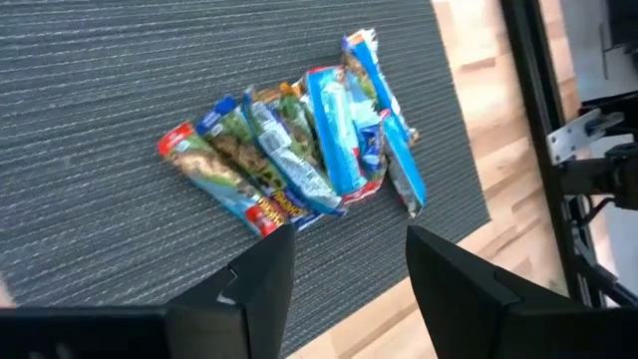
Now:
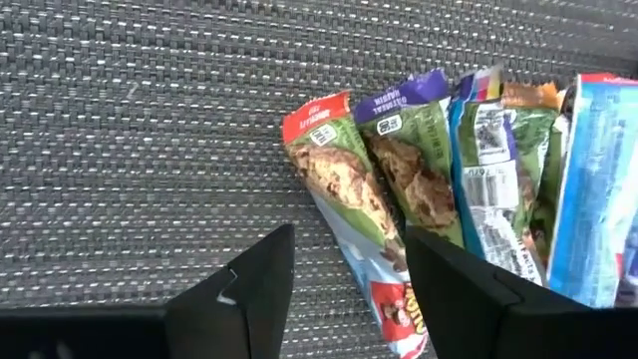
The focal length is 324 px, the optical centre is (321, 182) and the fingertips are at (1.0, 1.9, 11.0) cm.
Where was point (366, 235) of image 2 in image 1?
[225, 185]
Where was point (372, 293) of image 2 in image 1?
[247, 218]
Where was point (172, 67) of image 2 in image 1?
[86, 141]
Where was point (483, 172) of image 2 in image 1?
[267, 134]
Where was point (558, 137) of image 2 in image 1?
[305, 104]
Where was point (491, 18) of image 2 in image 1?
[252, 58]
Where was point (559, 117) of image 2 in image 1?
[303, 95]
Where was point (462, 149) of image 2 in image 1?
[254, 127]
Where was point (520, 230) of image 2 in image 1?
[301, 154]
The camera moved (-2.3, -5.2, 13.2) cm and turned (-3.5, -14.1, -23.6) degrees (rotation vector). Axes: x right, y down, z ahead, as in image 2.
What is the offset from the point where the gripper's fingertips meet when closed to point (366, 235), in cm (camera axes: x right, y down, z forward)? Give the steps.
Match in image 1: (225, 185)
Lens distortion: small
Without the rotation = (225, 185) rotated by (3.5, 14.1, 23.6) degrees = (316, 144)
Parallax in y = 144 - 235 = -91 px
Pixels from centre = 144 - 182 = -38 px
Depth = (focal length * move down - pixels from centre * move ahead) / parallax = (324 * (-5.2) - (-38) * 13.2) / (-91) = (-1684.8 - (-501.6)) / (-91) = -1183.2 / (-91) = 13.0 cm
Right of the camera = (x - centre x) * depth / focal length = (366 - 321) * 13.0 / 324 = 1.8 cm
Down from the camera = (y - centre y) * depth / focal length = (235 - 182) * 13.0 / 324 = 2.1 cm
Offset = (right, down, depth) - fingertips = (1.8, 2.1, 13.0) - (1.0, 1.9, 11.0) = (0.8, 0.2, 2.0) cm
Between the fingers? no
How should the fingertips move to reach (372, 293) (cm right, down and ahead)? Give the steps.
Match in image 1: (247, 218)
Lens distortion: small
Without the rotation = (247, 218) rotated by (3.5, 14.1, 23.6) degrees = (322, 182)
Parallax in y = 182 - 293 = -111 px
Pixels from centre = 182 - 182 = 0 px
Depth = (focal length * move down - pixels from centre * move ahead) / parallax = (324 * (-5.2) - 0 * 13.2) / (-111) = (-1684.8 - 0) / (-111) = -1684.8 / (-111) = 15.2 cm
Right of the camera = (x - centre x) * depth / focal length = (372 - 321) * 15.2 / 324 = 2.4 cm
Down from the camera = (y - centre y) * depth / focal length = (293 - 182) * 15.2 / 324 = 5.2 cm
Offset = (right, down, depth) - fingertips = (2.4, 5.2, 15.2) - (1.0, 1.9, 11.0) = (1.4, 3.3, 4.2) cm
Between the fingers? no
